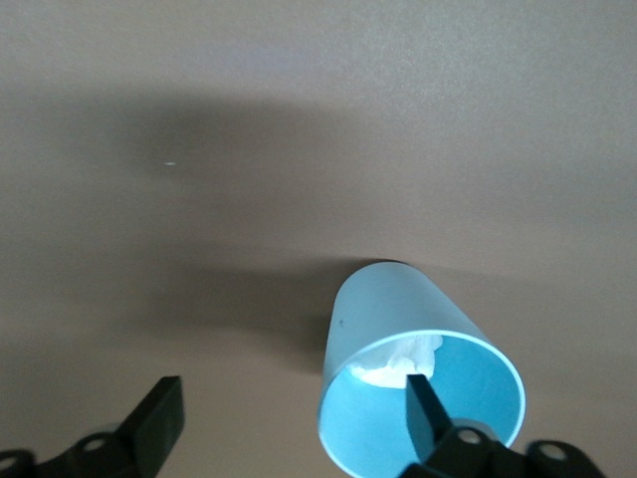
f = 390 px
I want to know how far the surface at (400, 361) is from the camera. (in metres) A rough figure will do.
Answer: 0.18 m
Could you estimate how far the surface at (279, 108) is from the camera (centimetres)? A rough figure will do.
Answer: 18 cm
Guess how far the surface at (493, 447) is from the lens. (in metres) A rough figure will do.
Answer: 0.10 m
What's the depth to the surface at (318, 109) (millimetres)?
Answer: 177 mm
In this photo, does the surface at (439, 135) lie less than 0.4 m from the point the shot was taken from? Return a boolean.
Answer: true
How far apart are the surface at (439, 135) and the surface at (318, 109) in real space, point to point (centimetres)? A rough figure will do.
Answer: 6 cm
